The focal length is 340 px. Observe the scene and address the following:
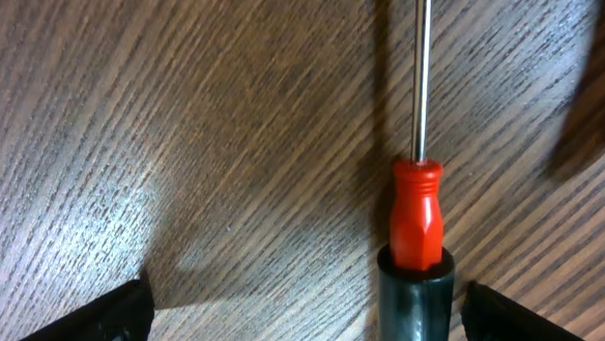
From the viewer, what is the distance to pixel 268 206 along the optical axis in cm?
8.5

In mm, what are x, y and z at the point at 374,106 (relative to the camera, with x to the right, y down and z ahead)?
(16, -14, 76)

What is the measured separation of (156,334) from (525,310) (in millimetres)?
100

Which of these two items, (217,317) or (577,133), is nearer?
(577,133)

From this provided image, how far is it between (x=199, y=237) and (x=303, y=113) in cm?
4.3

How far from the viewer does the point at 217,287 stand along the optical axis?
0.094 meters

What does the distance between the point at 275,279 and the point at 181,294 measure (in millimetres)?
28

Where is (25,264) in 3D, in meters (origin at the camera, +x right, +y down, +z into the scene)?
(-0.078, 0.026, 0.094)

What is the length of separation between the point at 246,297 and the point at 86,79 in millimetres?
68

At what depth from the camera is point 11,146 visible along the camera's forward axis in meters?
0.082

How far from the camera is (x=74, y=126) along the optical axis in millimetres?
80

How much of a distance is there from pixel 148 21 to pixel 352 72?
0.045 metres

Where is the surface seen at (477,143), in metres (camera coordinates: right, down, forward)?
(0.041, -0.006, 0.078)

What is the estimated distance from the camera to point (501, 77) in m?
0.073

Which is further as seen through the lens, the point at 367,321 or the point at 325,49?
the point at 367,321

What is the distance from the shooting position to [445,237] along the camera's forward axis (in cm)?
8.7

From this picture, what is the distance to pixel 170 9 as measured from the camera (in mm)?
70

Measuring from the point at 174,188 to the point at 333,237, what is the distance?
0.139 ft

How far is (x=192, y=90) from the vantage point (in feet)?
0.249

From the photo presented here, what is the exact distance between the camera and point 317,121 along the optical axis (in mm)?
77

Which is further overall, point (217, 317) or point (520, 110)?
point (217, 317)
